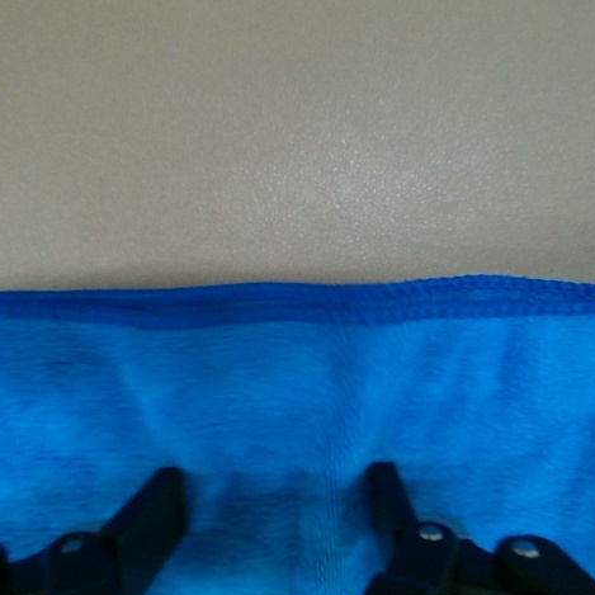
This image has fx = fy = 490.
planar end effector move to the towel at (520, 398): Right by 72 mm, then up by 35 mm
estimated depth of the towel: 141 mm
